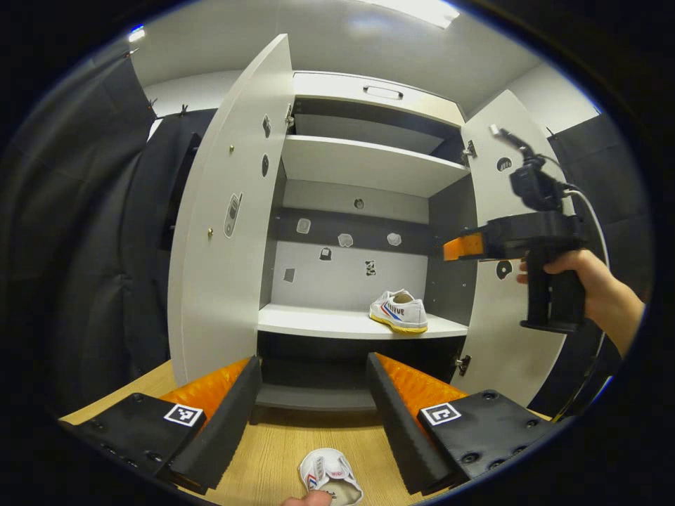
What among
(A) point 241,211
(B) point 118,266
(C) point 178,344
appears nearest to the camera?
(C) point 178,344

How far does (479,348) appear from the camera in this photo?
36.3 centimetres

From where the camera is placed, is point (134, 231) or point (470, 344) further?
point (134, 231)

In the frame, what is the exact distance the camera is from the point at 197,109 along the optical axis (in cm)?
85.4

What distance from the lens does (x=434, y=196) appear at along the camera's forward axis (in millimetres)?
689

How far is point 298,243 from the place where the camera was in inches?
26.76

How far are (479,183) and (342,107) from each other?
0.432 m

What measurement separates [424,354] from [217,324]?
0.599 metres

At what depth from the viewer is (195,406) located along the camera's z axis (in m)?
0.065

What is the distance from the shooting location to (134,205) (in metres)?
0.665

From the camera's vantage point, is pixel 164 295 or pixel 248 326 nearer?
pixel 248 326

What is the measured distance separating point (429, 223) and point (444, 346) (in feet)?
1.459

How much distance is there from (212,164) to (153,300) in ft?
3.258

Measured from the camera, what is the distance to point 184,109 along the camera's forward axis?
823mm

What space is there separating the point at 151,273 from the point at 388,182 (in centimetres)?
105.3

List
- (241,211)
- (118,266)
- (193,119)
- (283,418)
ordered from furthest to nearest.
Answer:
(193,119), (118,266), (283,418), (241,211)

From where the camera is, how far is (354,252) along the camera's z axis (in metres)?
0.697

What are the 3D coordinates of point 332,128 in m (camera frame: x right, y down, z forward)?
(-0.003, -0.460, 0.629)

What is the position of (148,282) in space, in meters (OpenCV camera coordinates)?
(-0.835, 0.152, 0.735)

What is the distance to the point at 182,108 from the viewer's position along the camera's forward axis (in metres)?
0.822

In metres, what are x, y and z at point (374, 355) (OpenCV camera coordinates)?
(0.028, 0.081, 0.141)

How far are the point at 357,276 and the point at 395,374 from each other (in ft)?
1.906

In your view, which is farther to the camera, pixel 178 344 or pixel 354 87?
pixel 354 87
